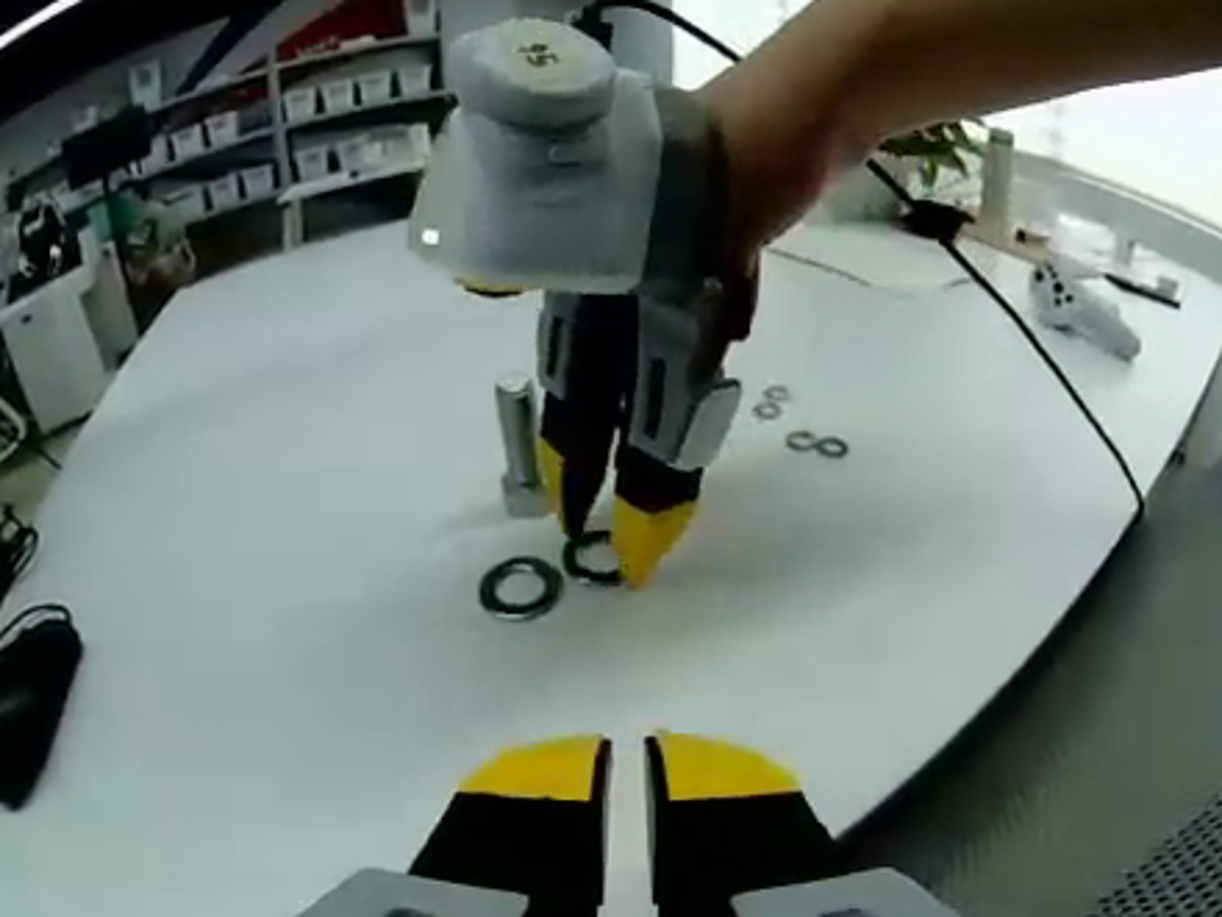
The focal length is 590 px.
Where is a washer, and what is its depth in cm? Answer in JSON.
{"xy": [537, 565], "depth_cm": 26.3}
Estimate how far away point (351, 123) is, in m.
3.939
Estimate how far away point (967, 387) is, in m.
0.387
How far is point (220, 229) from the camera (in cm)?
377.2
